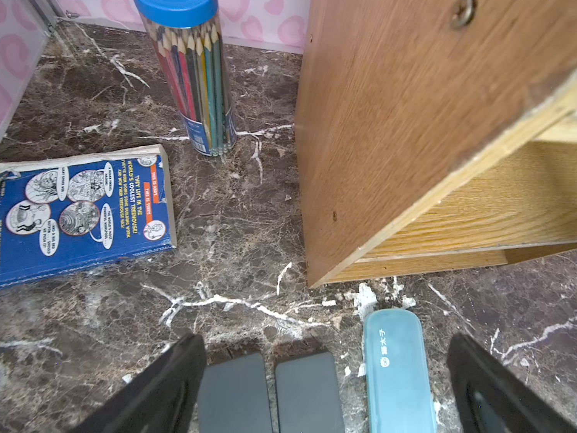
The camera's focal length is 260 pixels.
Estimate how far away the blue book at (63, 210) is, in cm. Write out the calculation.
Physical size: about 12.8 cm
Opposite edges: (58, 159), (70, 271)
Size in the image = sqrt((70 - 58)^2 + (271 - 159)^2) = 113 px
Depth = focal length * physical size / size in the image = 260 * 12.8 / 113 = 29.5 cm
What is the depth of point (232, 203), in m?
0.365
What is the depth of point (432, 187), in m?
0.090
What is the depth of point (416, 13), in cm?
9.8
